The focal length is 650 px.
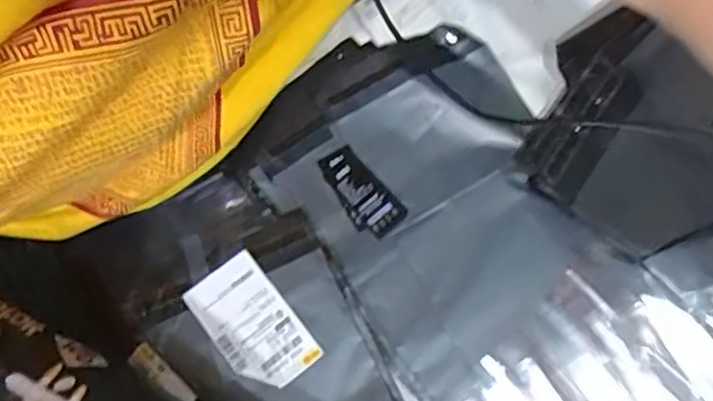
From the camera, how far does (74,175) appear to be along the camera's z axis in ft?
1.127

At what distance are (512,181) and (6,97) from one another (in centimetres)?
50.8

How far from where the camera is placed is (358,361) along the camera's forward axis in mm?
630

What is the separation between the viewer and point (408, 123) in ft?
2.302

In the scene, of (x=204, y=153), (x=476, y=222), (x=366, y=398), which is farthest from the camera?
(x=476, y=222)

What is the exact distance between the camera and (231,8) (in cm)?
30.2

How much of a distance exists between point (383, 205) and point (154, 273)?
24.3cm

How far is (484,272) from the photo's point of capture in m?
0.668

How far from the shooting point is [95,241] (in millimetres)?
664

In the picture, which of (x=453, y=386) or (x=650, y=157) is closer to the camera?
(x=453, y=386)

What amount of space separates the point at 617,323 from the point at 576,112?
0.229 meters

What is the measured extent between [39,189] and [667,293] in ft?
1.945

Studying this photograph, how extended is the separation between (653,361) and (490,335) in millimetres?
160

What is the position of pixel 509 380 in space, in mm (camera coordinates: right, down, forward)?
(151, 178, 637)

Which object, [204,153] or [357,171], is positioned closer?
[204,153]

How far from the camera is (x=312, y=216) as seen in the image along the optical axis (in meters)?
0.676

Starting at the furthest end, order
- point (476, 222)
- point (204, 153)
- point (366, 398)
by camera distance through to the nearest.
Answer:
point (476, 222) > point (366, 398) > point (204, 153)

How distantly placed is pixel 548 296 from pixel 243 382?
12.40 inches

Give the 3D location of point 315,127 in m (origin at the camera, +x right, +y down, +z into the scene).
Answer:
(-0.045, -0.080, 0.701)

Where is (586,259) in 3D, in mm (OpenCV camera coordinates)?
(237, 61, 661)

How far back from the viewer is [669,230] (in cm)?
72.9

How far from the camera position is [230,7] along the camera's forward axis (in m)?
0.302

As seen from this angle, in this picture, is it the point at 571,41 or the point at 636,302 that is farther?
the point at 571,41
